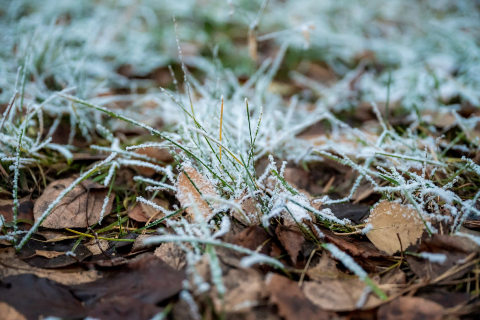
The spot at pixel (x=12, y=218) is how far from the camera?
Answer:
0.241 meters
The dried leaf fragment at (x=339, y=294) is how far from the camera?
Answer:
0.185 meters
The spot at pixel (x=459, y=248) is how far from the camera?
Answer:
0.191 meters
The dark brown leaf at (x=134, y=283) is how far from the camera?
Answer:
0.193 meters
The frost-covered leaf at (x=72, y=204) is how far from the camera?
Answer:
0.252 meters
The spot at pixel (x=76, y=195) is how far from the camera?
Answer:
0.257 meters
